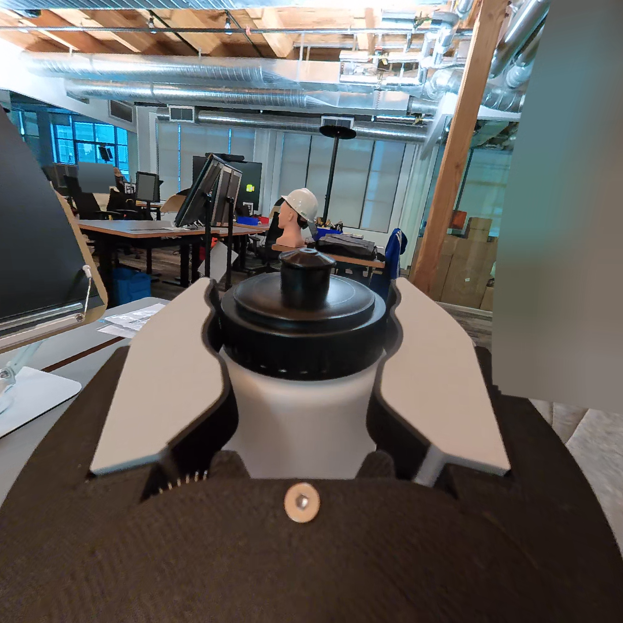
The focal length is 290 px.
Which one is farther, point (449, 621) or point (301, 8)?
point (301, 8)

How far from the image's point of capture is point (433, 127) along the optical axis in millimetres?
4476

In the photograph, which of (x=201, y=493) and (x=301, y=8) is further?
(x=301, y=8)

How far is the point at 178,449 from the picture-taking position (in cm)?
6.3

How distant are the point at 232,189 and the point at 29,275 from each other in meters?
1.352

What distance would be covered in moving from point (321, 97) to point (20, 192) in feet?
18.168

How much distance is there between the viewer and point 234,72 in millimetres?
4324

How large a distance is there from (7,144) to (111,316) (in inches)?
18.13

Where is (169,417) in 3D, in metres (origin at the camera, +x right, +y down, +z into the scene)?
(-0.033, 0.024, 0.068)

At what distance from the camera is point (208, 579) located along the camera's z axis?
0.043m

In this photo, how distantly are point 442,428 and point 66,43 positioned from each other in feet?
24.968

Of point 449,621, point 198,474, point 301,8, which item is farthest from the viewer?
point 301,8

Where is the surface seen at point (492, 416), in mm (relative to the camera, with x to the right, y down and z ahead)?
(42, 24, 70)

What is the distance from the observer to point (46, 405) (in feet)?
1.491

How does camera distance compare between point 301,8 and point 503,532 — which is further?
point 301,8

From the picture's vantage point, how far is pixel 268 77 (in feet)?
14.059

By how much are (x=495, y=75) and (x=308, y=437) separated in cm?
370.9

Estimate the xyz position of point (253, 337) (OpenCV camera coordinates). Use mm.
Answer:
(-20, 9, 101)

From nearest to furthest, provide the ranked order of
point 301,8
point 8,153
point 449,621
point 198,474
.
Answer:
point 449,621, point 198,474, point 8,153, point 301,8

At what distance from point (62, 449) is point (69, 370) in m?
0.637

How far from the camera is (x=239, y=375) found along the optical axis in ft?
0.357

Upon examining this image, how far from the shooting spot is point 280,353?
0.327 feet

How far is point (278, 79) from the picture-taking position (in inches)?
168.50
